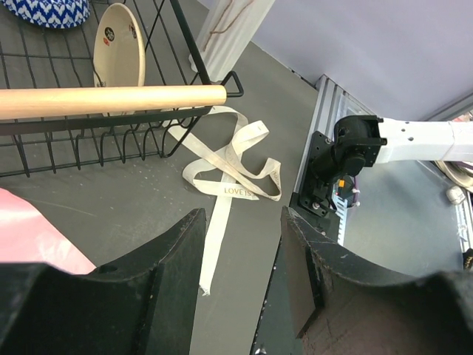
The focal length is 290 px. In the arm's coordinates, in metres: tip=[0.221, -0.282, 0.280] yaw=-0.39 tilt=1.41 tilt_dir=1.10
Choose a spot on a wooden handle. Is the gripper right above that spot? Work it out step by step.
Wooden handle: pixel (22, 103)
Where the gripper would land: (148, 288)
Offset right in the picture ≈ -0.129 m
Offset up in the picture ≈ 0.074 m
Picture right, in the arm's axes = (cos(yaw), sin(yaw)) = (cos(-0.39), sin(-0.39)) = (0.925, -0.380)
Picture up, in the arm's axes = (-sin(yaw), cos(yaw)) = (0.380, 0.925)
Move = offset right * picture right + offset up * picture up = -0.129 * (0.925, -0.380) + 0.074 * (0.380, 0.925) = (-0.091, 0.117) m
Target = tip + move = (0.221, -0.282) + (-0.091, 0.117) = (0.130, -0.165) m
Length of the move = sqrt((-0.091)^2 + 0.117^2) = 0.148 m
Lined up (within 0.02 m)? 0.148 >= 0.02, so no
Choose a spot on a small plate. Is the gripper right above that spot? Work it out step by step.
Small plate: pixel (119, 48)
Where the gripper would land: (148, 288)
Offset right in the picture ≈ -0.103 m
Offset up in the picture ≈ 0.286 m
Picture right, in the arm's axes = (cos(yaw), sin(yaw)) = (cos(-0.39), sin(-0.39)) = (0.925, -0.380)
Picture up, in the arm's axes = (-sin(yaw), cos(yaw)) = (0.380, 0.925)
Move = offset right * picture right + offset up * picture up = -0.103 * (0.925, -0.380) + 0.286 * (0.380, 0.925) = (0.013, 0.304) m
Target = tip + move = (0.221, -0.282) + (0.013, 0.304) = (0.234, 0.022) m
Length of the move = sqrt(0.013^2 + 0.304^2) = 0.304 m
Lined up (within 0.02 m)? 0.304 >= 0.02, so no
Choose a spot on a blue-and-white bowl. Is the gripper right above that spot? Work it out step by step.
Blue-and-white bowl: pixel (53, 14)
Where the gripper would land: (148, 288)
Offset right in the picture ≈ -0.197 m
Offset up in the picture ≈ 0.338 m
Picture right, in the arm's axes = (cos(yaw), sin(yaw)) = (cos(-0.39), sin(-0.39)) = (0.925, -0.380)
Picture up, in the arm's axes = (-sin(yaw), cos(yaw)) = (0.380, 0.925)
Move = offset right * picture right + offset up * picture up = -0.197 * (0.925, -0.380) + 0.338 * (0.380, 0.925) = (-0.054, 0.388) m
Target = tip + move = (0.221, -0.282) + (-0.054, 0.388) = (0.167, 0.106) m
Length of the move = sqrt((-0.054)^2 + 0.388^2) = 0.392 m
Lined up (within 0.02 m)? 0.392 >= 0.02, so no
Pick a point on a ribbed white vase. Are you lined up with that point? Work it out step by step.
Ribbed white vase: pixel (220, 49)
Where the gripper would land: (148, 288)
Offset right in the picture ≈ 0.043 m
Offset up in the picture ≈ 0.371 m
Picture right, in the arm's axes = (cos(yaw), sin(yaw)) = (cos(-0.39), sin(-0.39)) = (0.925, -0.380)
Picture up, in the arm's axes = (-sin(yaw), cos(yaw)) = (0.380, 0.925)
Move = offset right * picture right + offset up * picture up = 0.043 * (0.925, -0.380) + 0.371 * (0.380, 0.925) = (0.181, 0.327) m
Target = tip + move = (0.221, -0.282) + (0.181, 0.327) = (0.402, 0.045) m
Length of the move = sqrt(0.181^2 + 0.327^2) = 0.374 m
Lined up (within 0.02 m)? 0.374 >= 0.02, so no
